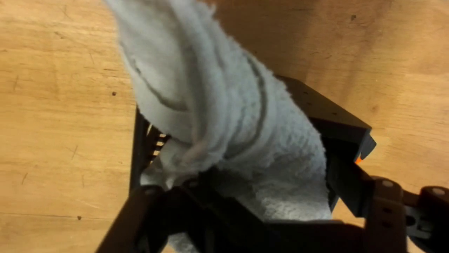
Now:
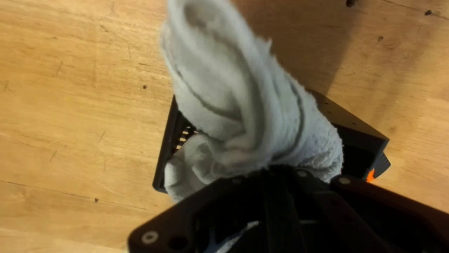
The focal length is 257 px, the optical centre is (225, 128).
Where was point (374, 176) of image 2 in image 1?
[361, 158]
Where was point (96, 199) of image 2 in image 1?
[79, 217]
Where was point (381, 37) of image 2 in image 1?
[354, 16]
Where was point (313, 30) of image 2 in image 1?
[284, 15]
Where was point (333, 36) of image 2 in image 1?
[305, 19]
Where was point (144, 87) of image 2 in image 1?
[113, 94]
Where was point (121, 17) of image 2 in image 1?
[77, 21]
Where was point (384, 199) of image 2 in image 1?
on the gripper
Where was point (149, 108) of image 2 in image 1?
[121, 115]
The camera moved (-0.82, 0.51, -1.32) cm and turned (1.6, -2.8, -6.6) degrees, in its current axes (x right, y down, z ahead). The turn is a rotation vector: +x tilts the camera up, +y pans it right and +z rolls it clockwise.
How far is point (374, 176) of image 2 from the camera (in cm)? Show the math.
Same point in image 1: (361, 158)
Lens distortion: small
With the camera's turn undone = (361, 158) rotated by (-1.6, 2.8, 6.6) degrees = (373, 183)
Disparity in y = 183 − 176 = 7 px, too small to triangulate
Depth ≈ 30.2 cm
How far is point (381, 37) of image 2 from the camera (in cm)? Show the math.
Same point in image 1: (354, 16)
Lens distortion: small
With the camera's turn undone = (354, 16) rotated by (-1.6, 2.8, 6.6) degrees = (381, 38)
Disparity in y = 38 − 37 = 1 px, too small to triangulate
Depth ≈ 26.1 cm
